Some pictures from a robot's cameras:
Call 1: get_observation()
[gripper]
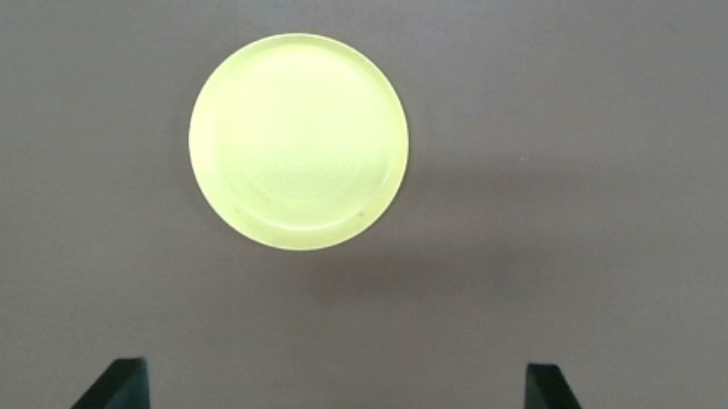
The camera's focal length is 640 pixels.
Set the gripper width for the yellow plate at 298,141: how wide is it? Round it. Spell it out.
Nineteen centimetres.
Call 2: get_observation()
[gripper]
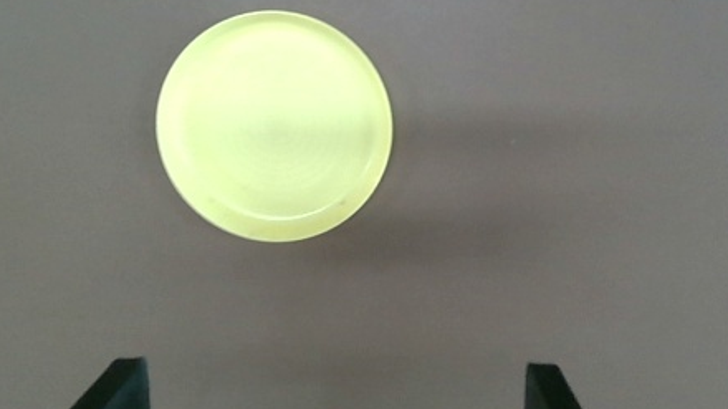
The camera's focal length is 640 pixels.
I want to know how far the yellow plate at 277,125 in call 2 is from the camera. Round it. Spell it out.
Fifty-two centimetres.
